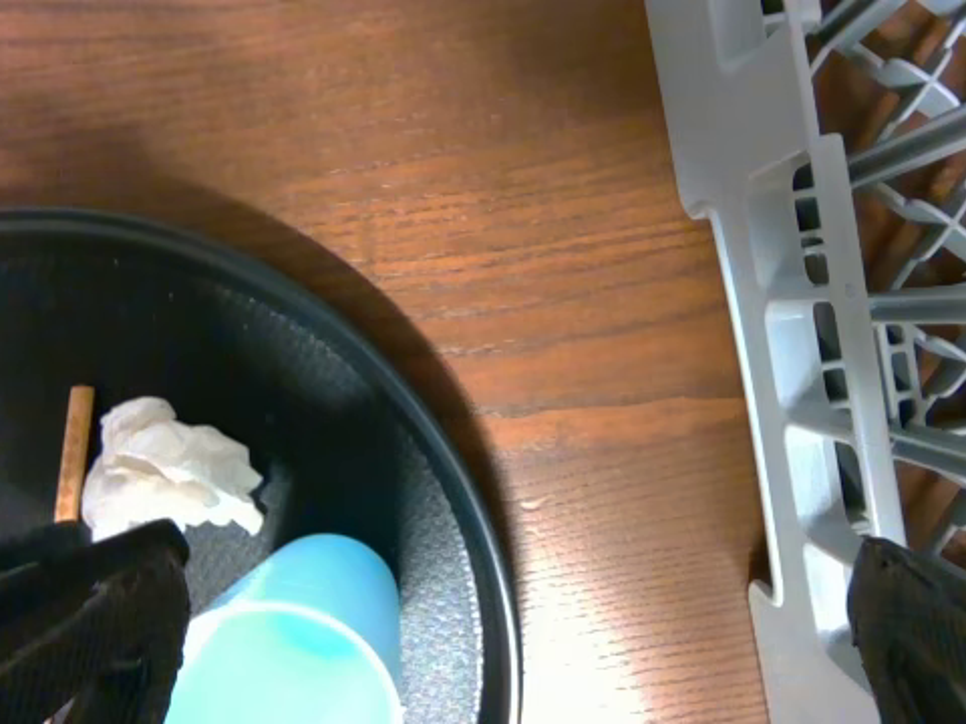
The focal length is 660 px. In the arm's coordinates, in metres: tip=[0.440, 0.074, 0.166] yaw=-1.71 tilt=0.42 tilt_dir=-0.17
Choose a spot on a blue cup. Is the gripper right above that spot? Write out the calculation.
Blue cup: at (310, 610)
Going straight down, the gripper lands at: (511, 438)
Offset right in the image ~ -0.056 m
Offset up in the image ~ -0.037 m
Image right, in the arm's axes = (cos(yaw), sin(yaw)) = (cos(-1.71), sin(-1.71)) = (-0.139, -0.990)
Image up, in the arm's axes = (-sin(yaw), cos(yaw)) = (0.990, -0.139)
Move = offset right * image right + offset up * image up = -0.056 * (-0.139, -0.990) + (-0.037) * (0.990, -0.139) = (-0.029, 0.061) m
New position = tip + move = (0.440, 0.074) + (-0.029, 0.061) = (0.411, 0.135) m
Distance to move = sqrt((-0.029)**2 + 0.061**2) = 0.068 m
Lined up (within 0.02 m)? 0.068 >= 0.02, so no
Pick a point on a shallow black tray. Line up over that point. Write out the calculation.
Shallow black tray: at (43, 300)
Going straight down, the gripper lands at: (511, 438)
Offset right in the image ~ -0.188 m
Offset up in the image ~ 0.054 m
Image right, in the arm's axes = (cos(yaw), sin(yaw)) = (cos(-1.71), sin(-1.71)) = (-0.139, -0.990)
Image up, in the arm's axes = (-sin(yaw), cos(yaw)) = (0.990, -0.139)
Move = offset right * image right + offset up * image up = -0.188 * (-0.139, -0.990) + 0.054 * (0.990, -0.139) = (0.080, 0.179) m
New position = tip + move = (0.440, 0.074) + (0.080, 0.179) = (0.520, 0.253) m
Distance to move = sqrt(0.080**2 + 0.179**2) = 0.196 m
Lined up to begin with (within 0.02 m)? 0.196 >= 0.02, so no
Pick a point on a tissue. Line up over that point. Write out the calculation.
Tissue: at (172, 471)
Going straight down, the gripper lands at: (511, 438)
Offset right in the image ~ -0.124 m
Offset up in the image ~ -0.009 m
Image right, in the arm's axes = (cos(yaw), sin(yaw)) = (cos(-1.71), sin(-1.71)) = (-0.139, -0.990)
Image up, in the arm's axes = (-sin(yaw), cos(yaw)) = (0.990, -0.139)
Move = offset right * image right + offset up * image up = -0.124 * (-0.139, -0.990) + (-0.009) * (0.990, -0.139) = (0.008, 0.124) m
New position = tip + move = (0.440, 0.074) + (0.008, 0.124) = (0.448, 0.198) m
Distance to move = sqrt(0.008**2 + 0.124**2) = 0.124 m
Lined up to begin with (within 0.02 m)? 0.124 >= 0.02, so no
